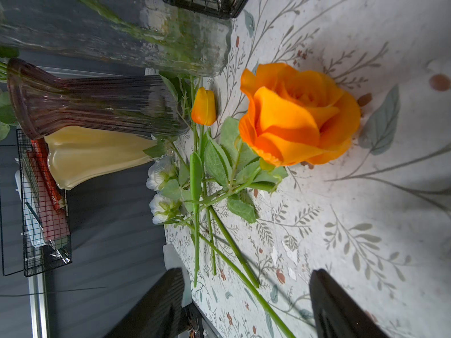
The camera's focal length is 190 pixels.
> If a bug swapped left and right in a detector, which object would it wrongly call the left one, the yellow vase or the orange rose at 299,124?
the orange rose
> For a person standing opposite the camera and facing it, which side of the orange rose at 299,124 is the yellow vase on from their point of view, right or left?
right
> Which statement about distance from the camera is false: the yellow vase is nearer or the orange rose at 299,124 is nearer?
the yellow vase is nearer
